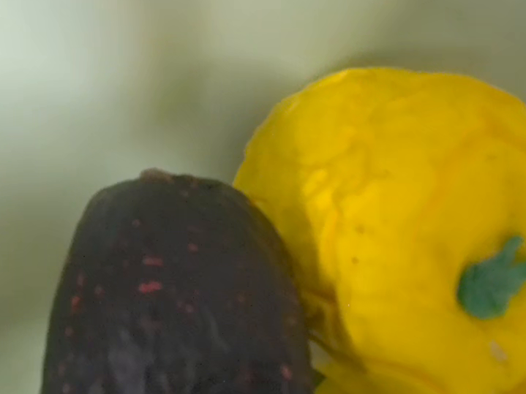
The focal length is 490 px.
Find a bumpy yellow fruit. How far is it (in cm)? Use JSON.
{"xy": [398, 168], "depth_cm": 8.5}
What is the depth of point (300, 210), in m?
0.09
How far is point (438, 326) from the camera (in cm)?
8.3
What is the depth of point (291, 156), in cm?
9.1
